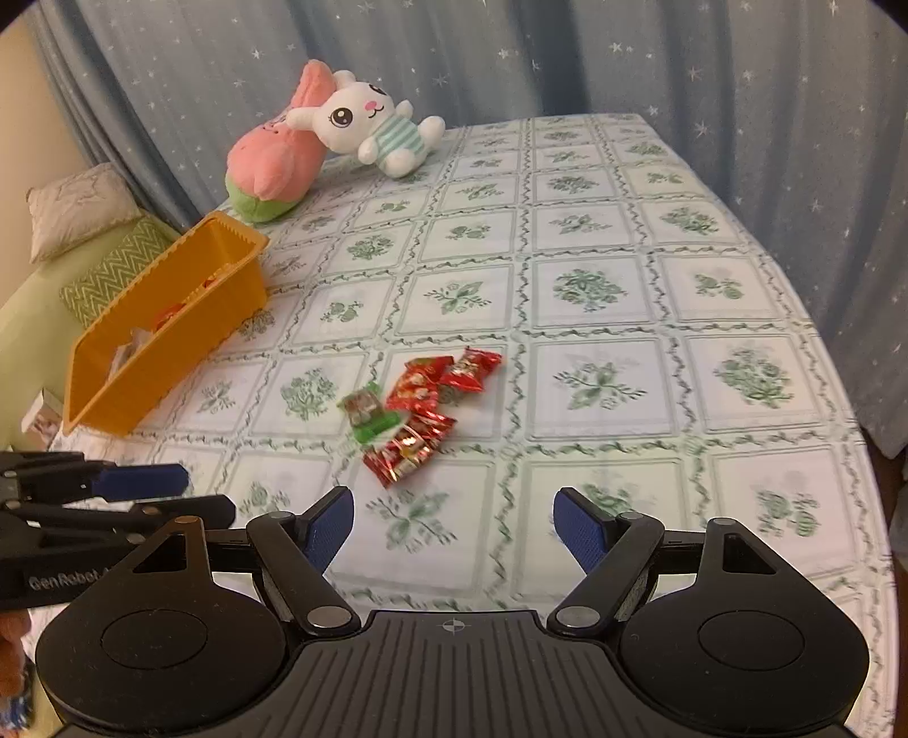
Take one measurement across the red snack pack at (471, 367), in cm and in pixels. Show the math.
Actual span ≈ 2.9 cm
Endpoints: (458, 389), (482, 350)
Apparent span = √((482 − 458)² + (389 − 350)²) = 46 px
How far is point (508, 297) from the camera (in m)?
0.308
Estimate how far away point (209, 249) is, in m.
0.456
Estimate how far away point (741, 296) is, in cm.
25.3
